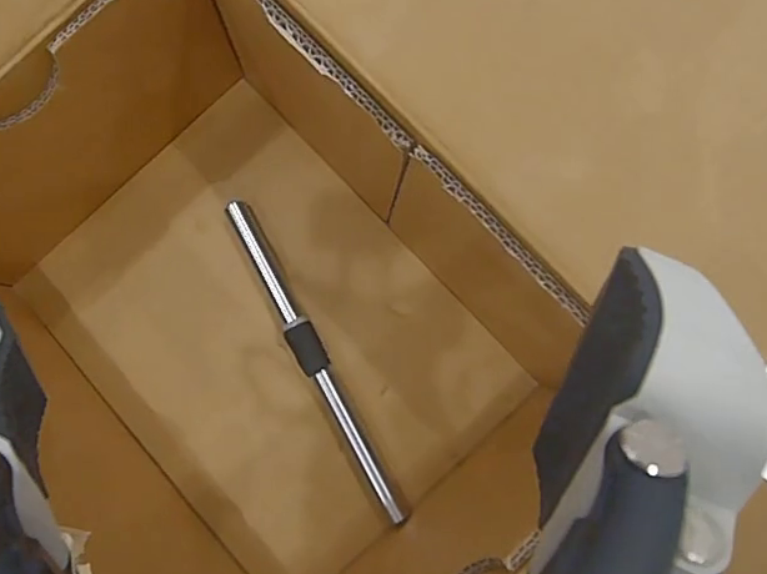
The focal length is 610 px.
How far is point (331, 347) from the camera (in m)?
0.388
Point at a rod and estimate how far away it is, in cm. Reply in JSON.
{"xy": [299, 330], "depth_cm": 37.3}
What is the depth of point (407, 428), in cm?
37.7
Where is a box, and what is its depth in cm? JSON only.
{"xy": [471, 55], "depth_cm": 22.6}
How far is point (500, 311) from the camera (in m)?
0.326
